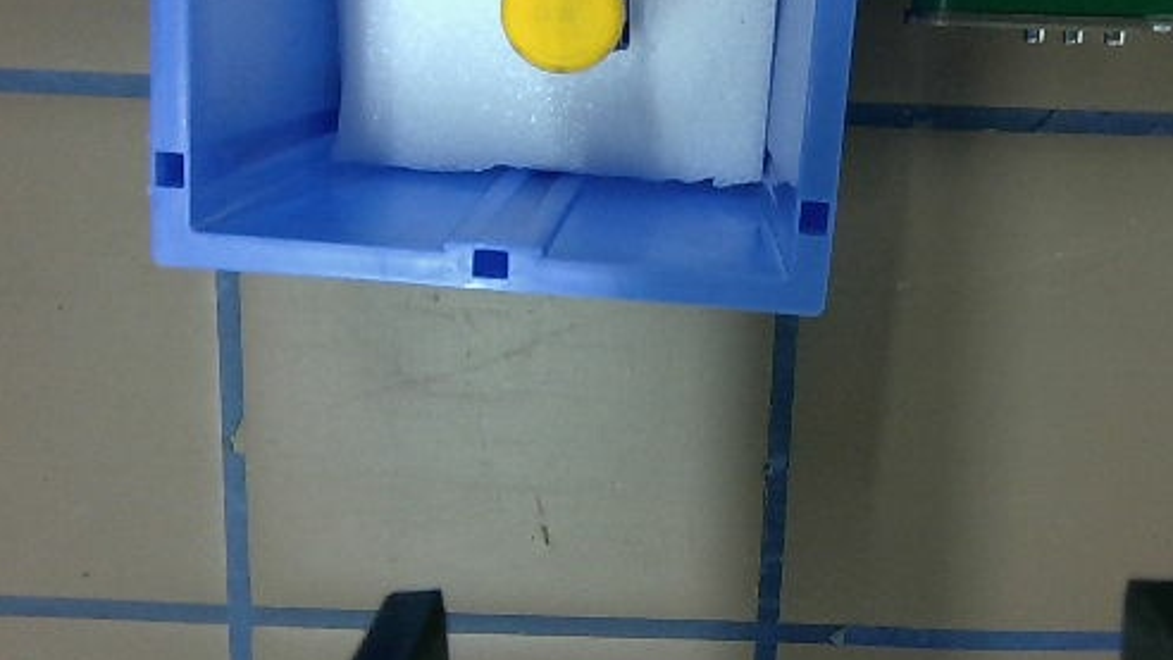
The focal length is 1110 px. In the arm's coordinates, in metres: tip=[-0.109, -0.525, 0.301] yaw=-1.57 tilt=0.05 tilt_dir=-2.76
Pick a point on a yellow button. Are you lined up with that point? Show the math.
Yellow button: pixel (566, 5)
Going straight down, the gripper lands at: (712, 240)
Gap right in the picture ≈ -0.047 m
Gap up in the picture ≈ 0.095 m
Picture right, in the arm's axes = (cos(yaw), sin(yaw)) = (cos(-1.57), sin(-1.57)) = (0.001, -1.000)
Picture up, in the arm's axes = (-sin(yaw), cos(yaw)) = (1.000, 0.001)
Move = gap right * picture right + gap up * picture up = -0.047 * (0.001, -1.000) + 0.095 * (1.000, 0.001) = (0.095, 0.047) m
New position = tip + move = (-0.109, -0.525) + (0.095, 0.047) = (-0.014, -0.478) m
Distance to move = sqrt(0.095^2 + 0.047^2) = 0.106 m
Lined up (within 0.02 m)? 0.106 >= 0.02, so no
